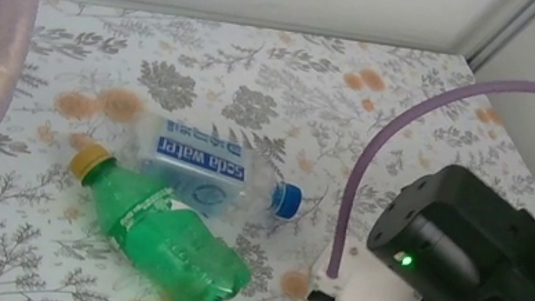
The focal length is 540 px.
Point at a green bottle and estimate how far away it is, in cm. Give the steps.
Location: (159, 231)
Opposite edges: (80, 153), (227, 300)
Apparent span = sqrt((227 - 80)**2 + (300 - 153)**2) = 208 px
Real span ~ 15.7 cm
Distance = focal length * real span / apparent span = 540 * 15.7 / 208 = 40.8 cm
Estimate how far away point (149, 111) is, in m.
0.515
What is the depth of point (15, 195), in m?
0.406
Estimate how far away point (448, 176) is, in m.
0.288
